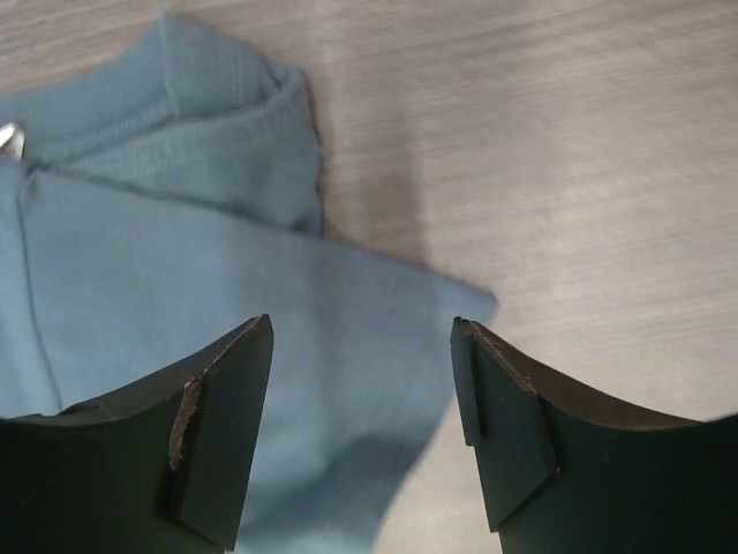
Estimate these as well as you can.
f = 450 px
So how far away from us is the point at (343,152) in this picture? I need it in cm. It's about 17 centimetres away.
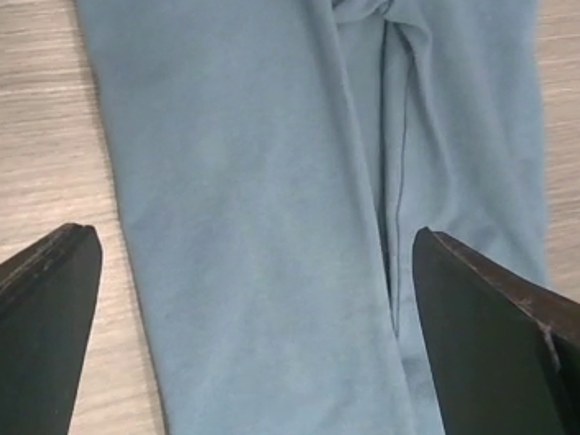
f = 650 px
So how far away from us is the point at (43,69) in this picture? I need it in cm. It's about 26 centimetres away.
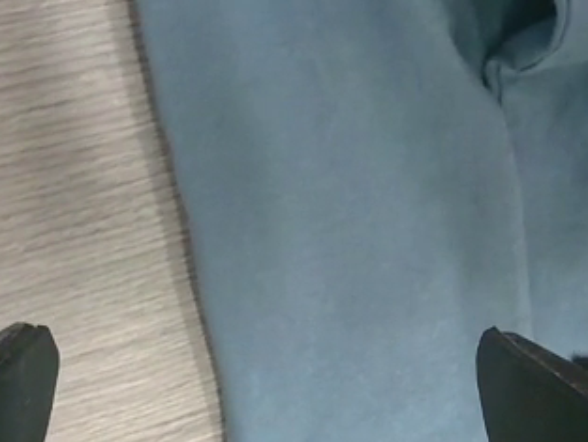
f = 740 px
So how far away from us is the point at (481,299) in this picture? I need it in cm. It's about 29 centimetres away.
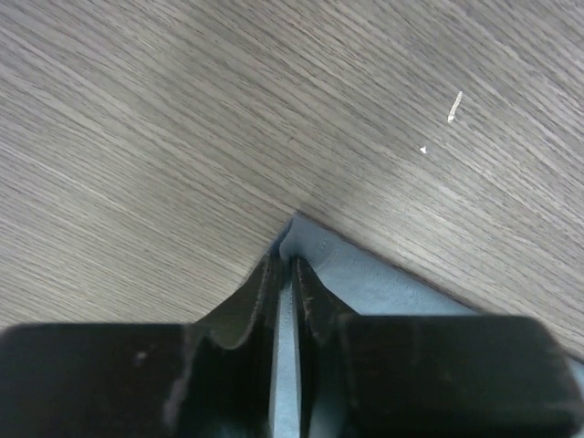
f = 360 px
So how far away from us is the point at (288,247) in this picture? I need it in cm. It's about 15 centimetres away.
